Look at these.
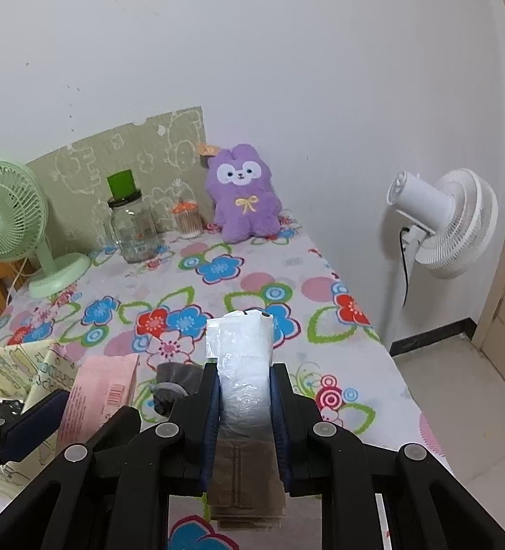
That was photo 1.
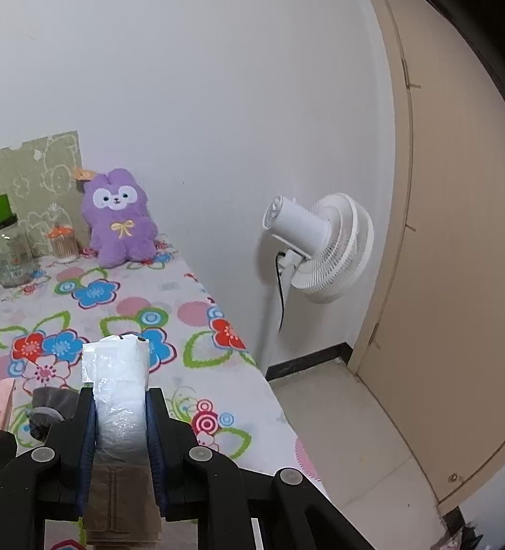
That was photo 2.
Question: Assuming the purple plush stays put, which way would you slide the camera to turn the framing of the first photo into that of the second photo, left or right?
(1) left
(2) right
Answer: (2)

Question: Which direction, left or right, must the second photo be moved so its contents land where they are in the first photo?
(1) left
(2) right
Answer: (2)

